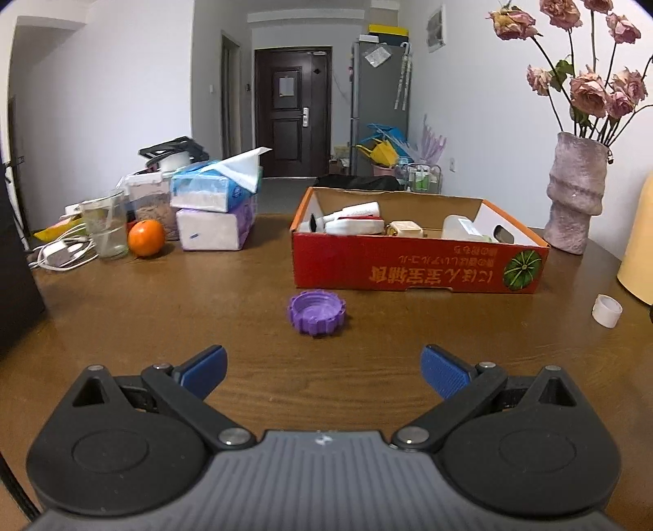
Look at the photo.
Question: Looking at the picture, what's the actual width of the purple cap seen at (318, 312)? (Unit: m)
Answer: A gripper closing on the purple cap seen at (318, 312) needs an opening of about 0.054 m.

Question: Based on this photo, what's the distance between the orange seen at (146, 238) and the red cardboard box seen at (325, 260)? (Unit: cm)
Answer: The segment joining the orange seen at (146, 238) and the red cardboard box seen at (325, 260) has a length of 28.9 cm.

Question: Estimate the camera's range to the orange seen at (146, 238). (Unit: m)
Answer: Measured from the camera, the orange seen at (146, 238) is 0.411 m away.

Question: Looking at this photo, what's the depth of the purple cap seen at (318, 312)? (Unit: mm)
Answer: Looking through the camera, the purple cap seen at (318, 312) is about 298 mm away.

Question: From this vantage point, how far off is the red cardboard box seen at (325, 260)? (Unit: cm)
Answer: Seen from the camera, the red cardboard box seen at (325, 260) lies at a depth of 33.4 cm.

